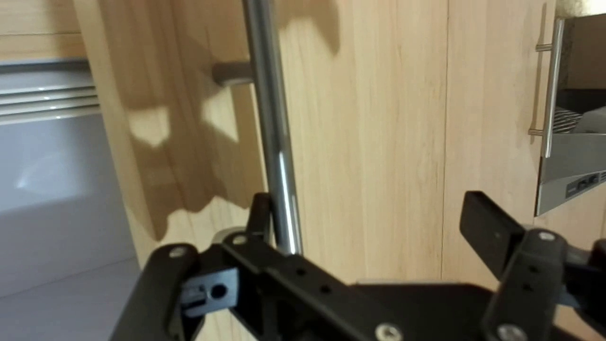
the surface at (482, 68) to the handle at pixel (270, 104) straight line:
16.6in
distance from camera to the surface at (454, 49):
16.8in
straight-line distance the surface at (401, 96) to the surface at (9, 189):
20.0in
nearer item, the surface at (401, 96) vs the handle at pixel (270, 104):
the handle at pixel (270, 104)
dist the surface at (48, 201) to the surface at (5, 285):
4.8in
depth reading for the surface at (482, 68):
18.2in
